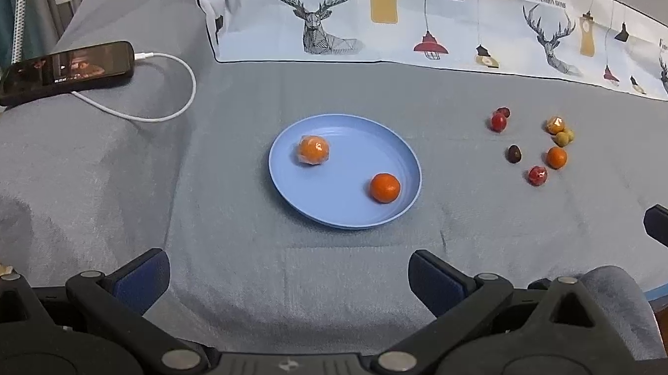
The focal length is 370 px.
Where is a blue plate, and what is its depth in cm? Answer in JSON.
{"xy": [332, 210], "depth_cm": 44.8}
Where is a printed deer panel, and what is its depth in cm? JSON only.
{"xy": [322, 17], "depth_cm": 74.4}
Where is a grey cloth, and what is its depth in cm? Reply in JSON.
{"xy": [253, 279], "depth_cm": 38.4}
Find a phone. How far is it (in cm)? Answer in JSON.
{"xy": [68, 71], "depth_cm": 34.1}
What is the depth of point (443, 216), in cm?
44.7
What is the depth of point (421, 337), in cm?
6.7
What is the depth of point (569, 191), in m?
0.472
